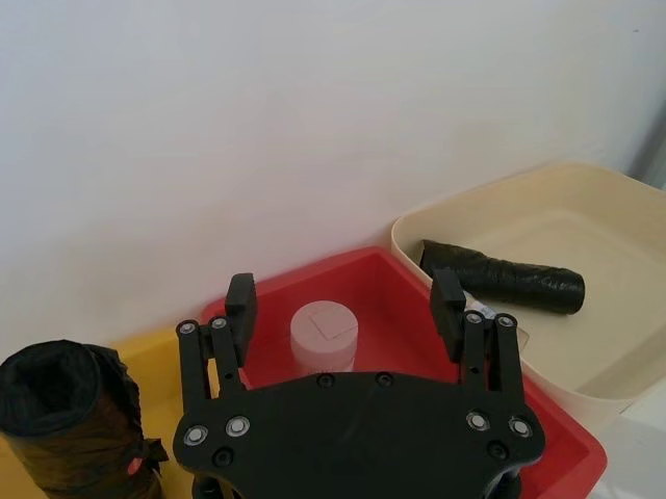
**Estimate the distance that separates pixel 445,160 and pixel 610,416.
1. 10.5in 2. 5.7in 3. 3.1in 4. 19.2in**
1

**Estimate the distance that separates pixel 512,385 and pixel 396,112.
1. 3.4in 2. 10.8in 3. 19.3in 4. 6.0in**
2

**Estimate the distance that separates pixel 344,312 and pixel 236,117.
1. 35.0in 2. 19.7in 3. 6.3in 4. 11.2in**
3

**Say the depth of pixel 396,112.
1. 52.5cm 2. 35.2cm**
2

